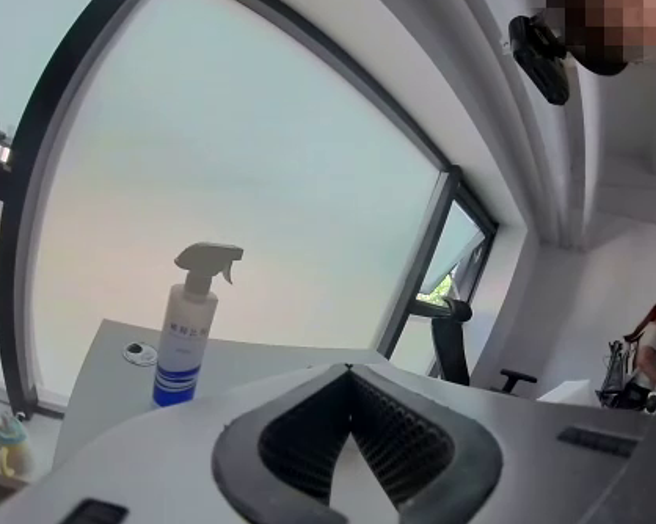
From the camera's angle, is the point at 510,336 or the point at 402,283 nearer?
the point at 402,283

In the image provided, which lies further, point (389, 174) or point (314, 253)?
point (389, 174)

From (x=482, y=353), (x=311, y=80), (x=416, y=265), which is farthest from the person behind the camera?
(x=482, y=353)

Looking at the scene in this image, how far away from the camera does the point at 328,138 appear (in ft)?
2.863

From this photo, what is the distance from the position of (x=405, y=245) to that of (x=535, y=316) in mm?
1942

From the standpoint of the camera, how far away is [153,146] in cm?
58.4

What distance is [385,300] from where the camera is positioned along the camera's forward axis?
4.313 ft

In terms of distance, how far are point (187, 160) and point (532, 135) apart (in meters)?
1.566

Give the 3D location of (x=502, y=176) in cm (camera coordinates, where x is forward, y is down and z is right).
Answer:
(105.1, -46.9, 95.6)

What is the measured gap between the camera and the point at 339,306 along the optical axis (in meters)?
1.140

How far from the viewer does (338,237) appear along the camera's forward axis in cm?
102.6

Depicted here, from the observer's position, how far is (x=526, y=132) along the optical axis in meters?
0.889

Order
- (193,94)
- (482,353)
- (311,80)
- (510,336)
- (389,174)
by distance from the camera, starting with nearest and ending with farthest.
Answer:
(193,94), (311,80), (389,174), (482,353), (510,336)

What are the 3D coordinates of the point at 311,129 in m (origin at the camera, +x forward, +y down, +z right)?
(0.825, -0.503, -0.069)

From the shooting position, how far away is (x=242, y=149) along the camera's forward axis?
72.4 cm

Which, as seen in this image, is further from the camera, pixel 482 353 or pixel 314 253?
pixel 482 353

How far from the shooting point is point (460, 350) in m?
1.261

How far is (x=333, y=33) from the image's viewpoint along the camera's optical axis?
0.648 meters

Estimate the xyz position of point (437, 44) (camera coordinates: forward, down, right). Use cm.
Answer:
(58.7, -76.2, 36.5)

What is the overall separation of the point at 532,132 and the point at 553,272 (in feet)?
5.940

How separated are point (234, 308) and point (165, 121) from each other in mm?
668

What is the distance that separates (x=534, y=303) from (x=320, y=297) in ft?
7.783

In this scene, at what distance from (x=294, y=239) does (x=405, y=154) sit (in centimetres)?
73.1
